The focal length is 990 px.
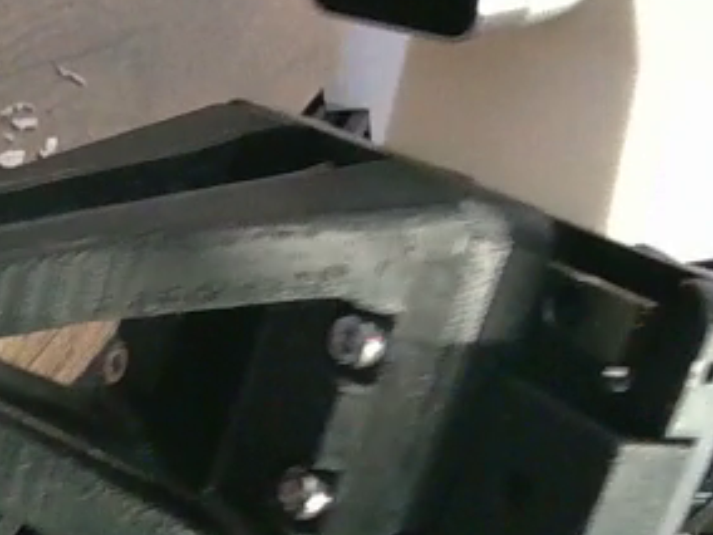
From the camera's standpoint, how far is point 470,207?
12.2cm

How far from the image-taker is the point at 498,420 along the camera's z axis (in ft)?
0.426

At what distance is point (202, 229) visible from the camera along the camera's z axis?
0.110 meters

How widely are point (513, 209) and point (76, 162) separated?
5.8 cm

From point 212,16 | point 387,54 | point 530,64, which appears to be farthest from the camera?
point 387,54

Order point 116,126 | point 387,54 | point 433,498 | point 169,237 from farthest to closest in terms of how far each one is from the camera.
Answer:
point 387,54
point 116,126
point 433,498
point 169,237

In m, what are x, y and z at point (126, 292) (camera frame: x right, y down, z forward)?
(-0.026, 0.003, 0.107)

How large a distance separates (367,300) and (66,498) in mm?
43

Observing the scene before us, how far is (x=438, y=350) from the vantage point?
0.405ft

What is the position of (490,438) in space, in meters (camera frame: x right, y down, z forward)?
(0.017, 0.022, 0.131)

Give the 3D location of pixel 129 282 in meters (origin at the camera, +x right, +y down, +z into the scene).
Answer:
(-0.025, 0.002, 0.107)

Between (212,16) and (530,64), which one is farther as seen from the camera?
(212,16)

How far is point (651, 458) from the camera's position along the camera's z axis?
122 mm

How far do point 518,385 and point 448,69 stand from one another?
2.36 inches

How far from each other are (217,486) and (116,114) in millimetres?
181

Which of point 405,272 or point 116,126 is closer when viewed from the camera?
point 405,272

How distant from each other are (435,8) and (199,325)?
0.056 m

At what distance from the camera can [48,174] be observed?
127 mm

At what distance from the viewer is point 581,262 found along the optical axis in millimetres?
137

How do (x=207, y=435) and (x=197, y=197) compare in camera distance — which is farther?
(x=207, y=435)

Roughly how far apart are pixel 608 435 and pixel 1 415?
0.234 ft

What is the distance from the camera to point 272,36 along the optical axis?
0.453 meters

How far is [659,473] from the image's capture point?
0.123 m
